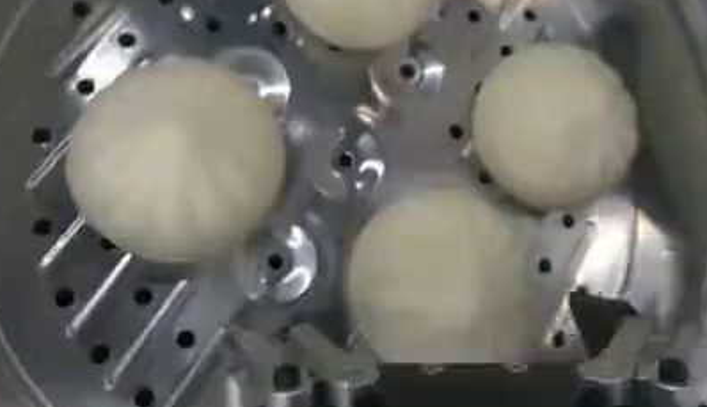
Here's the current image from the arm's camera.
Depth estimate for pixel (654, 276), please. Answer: 234 mm
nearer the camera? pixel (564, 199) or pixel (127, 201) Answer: pixel (127, 201)
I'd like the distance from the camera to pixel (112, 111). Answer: 200 mm
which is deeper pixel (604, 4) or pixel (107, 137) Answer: pixel (604, 4)
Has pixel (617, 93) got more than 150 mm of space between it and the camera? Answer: yep
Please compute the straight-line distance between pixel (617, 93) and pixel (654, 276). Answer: 80 mm
